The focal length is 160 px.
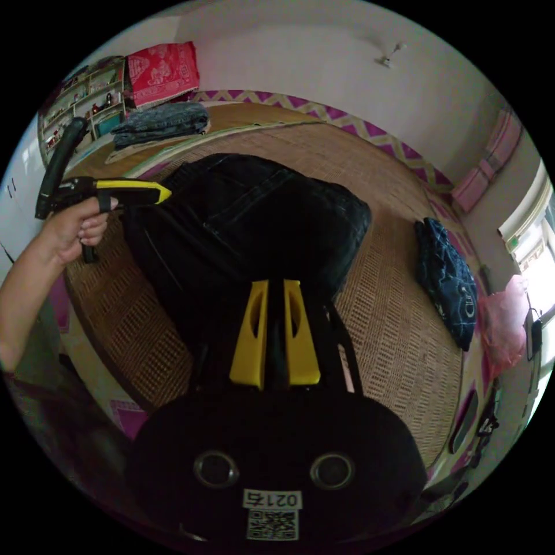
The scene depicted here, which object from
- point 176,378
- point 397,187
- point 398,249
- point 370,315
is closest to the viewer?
point 176,378

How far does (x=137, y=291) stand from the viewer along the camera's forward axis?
0.193 metres

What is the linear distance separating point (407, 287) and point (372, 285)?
0.356ft

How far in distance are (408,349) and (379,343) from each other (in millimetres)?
76

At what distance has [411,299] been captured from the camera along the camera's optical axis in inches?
10.88

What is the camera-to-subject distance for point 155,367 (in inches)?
6.21

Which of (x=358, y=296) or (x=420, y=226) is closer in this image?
(x=358, y=296)

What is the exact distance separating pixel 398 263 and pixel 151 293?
0.475 m

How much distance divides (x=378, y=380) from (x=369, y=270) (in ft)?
0.633

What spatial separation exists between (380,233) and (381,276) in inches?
5.33

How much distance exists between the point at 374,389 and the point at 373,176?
773 mm

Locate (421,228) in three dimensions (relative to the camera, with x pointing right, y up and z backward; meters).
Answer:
(0.453, 0.168, -0.386)

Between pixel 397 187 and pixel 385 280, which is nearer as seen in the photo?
pixel 385 280

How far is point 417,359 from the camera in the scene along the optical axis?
8.63 inches

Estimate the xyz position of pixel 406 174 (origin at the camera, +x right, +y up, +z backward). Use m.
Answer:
(0.985, 0.826, -0.865)

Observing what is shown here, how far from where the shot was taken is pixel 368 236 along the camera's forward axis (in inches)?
12.94

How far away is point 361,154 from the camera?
2.412ft

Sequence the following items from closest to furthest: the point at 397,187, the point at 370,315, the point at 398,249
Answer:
the point at 370,315, the point at 398,249, the point at 397,187

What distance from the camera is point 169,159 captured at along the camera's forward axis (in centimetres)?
36.6

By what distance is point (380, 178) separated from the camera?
1.882 ft

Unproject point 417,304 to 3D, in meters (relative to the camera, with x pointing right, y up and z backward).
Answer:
(0.298, -0.048, -0.276)

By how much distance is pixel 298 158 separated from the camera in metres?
0.461
